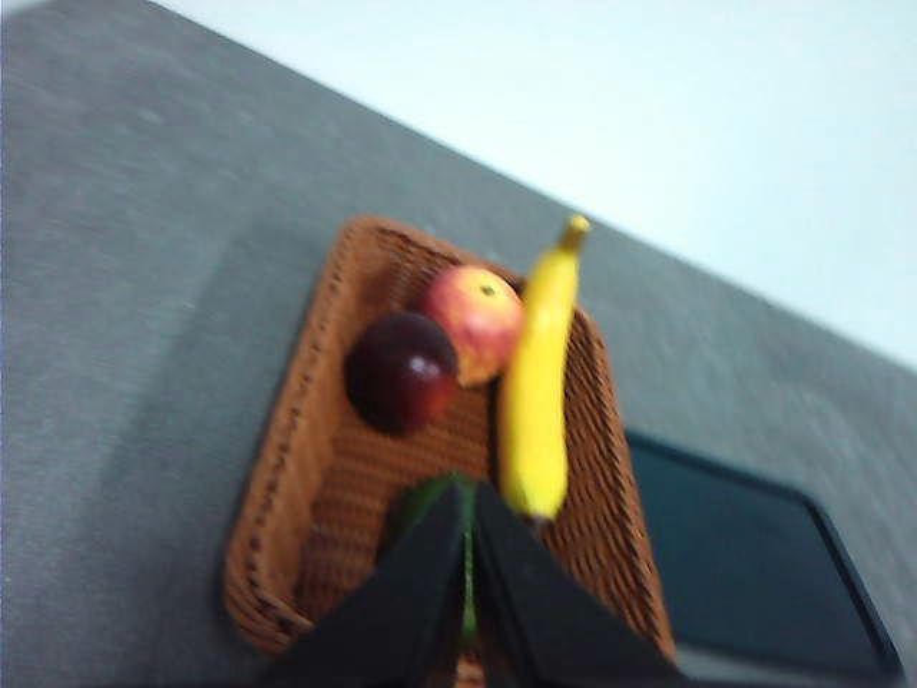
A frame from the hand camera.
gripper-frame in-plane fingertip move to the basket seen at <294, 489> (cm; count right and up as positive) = -7.7, -8.7
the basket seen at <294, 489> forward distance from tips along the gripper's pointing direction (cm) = 13.7
